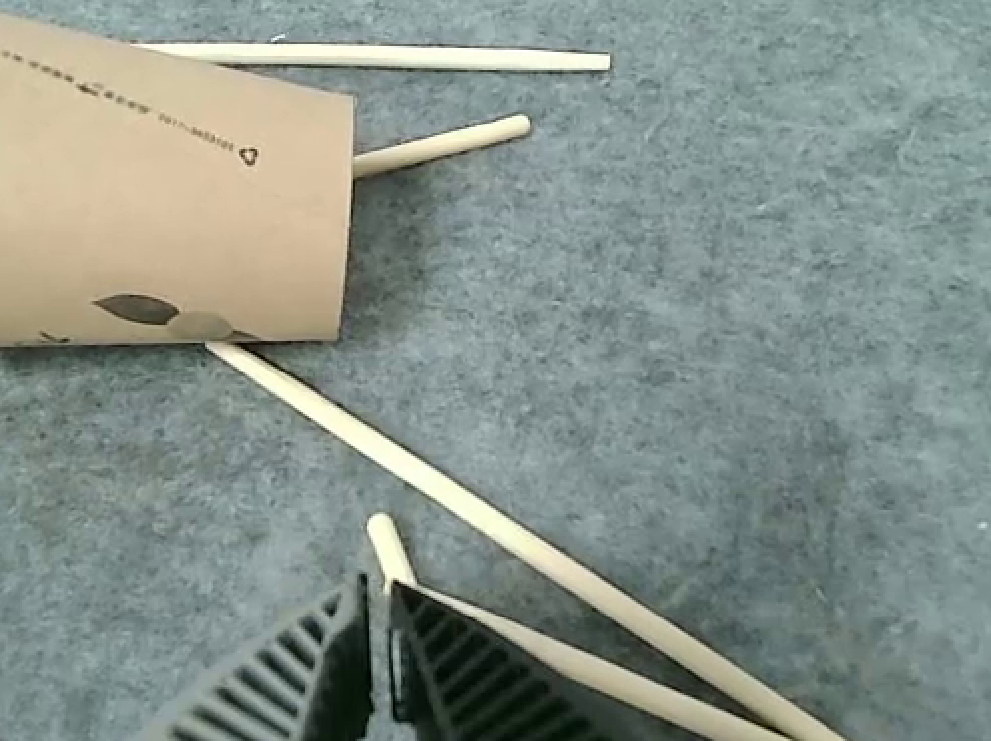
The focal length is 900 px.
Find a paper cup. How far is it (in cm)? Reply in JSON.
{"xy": [54, 186], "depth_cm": 13.6}
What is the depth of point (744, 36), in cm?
19.9
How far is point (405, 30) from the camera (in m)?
0.197
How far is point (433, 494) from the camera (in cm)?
16.1
